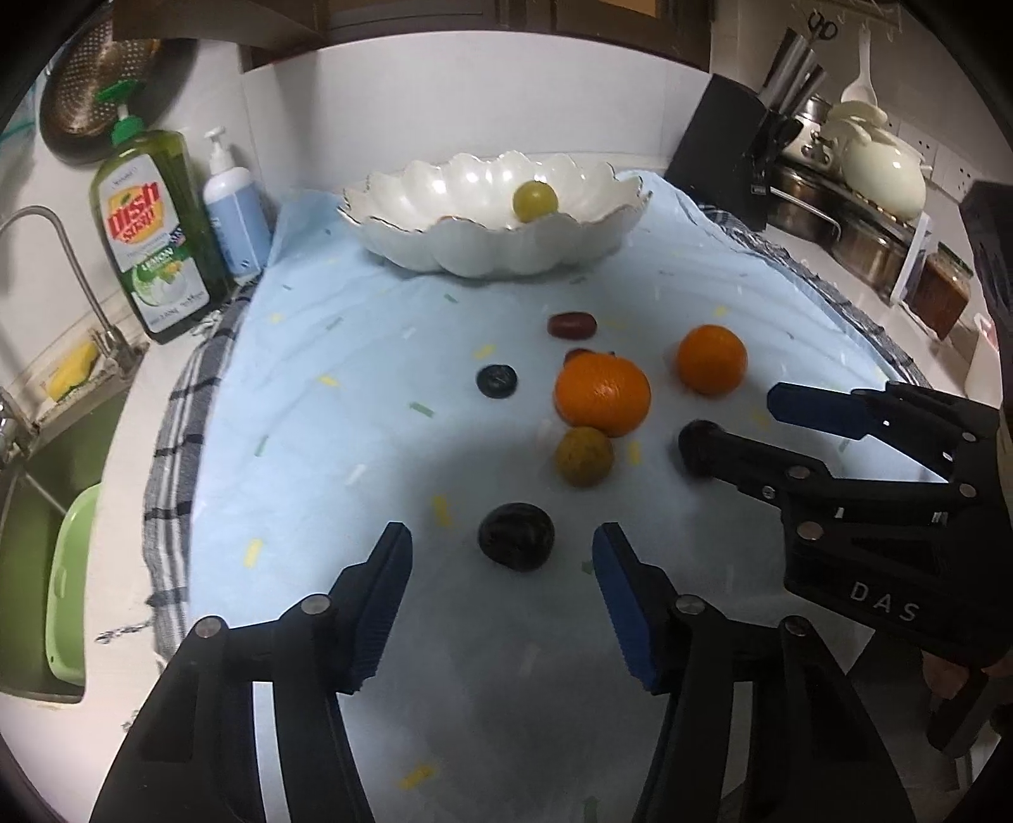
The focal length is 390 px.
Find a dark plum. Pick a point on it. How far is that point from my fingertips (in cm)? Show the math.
Where the fingertips would meet: at (501, 532), depth ≈ 13.1 cm
Dark plum: at (516, 537), depth ≈ 14.3 cm
Ahead = object depth - fingertip depth = 14.3 - 13.1 = 1.2 cm
Right of the fingertips ≈ 0.6 cm
Down from the fingertips ≈ 0.5 cm
Distance = √(ahead² + right² + down²) = √(1.2² + 0.6² + 0.5²) = 1.4 cm
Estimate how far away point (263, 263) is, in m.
0.34
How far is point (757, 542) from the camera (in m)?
0.15
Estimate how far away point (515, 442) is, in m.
0.19
